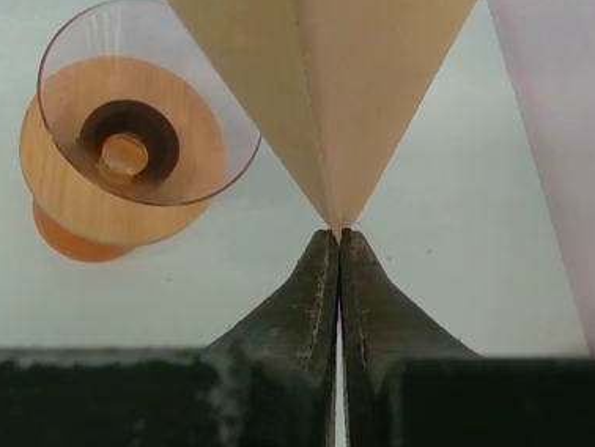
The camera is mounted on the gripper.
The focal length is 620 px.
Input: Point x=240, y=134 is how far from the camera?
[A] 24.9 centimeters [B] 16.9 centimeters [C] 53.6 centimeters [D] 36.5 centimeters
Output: D
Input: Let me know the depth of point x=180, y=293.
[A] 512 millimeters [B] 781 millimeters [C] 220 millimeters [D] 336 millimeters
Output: A
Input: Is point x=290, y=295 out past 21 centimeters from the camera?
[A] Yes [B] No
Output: B
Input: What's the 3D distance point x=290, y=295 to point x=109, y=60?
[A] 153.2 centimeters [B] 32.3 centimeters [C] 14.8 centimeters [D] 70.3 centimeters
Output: B
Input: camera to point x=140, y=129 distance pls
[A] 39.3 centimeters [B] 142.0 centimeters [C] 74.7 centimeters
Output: A
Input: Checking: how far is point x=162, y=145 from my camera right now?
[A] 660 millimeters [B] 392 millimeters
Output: B
